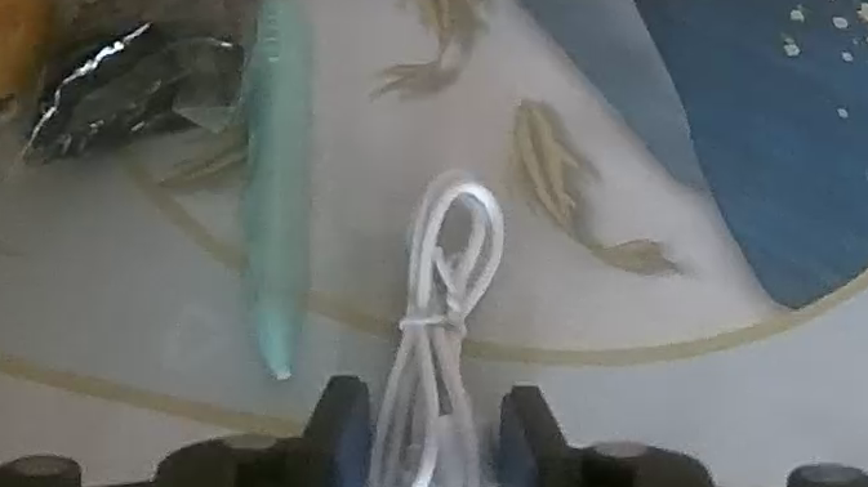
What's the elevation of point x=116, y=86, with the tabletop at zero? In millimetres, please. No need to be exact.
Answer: 20 mm
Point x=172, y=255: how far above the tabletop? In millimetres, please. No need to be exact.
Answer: 0 mm
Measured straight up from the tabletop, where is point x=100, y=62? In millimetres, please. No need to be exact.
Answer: 25 mm
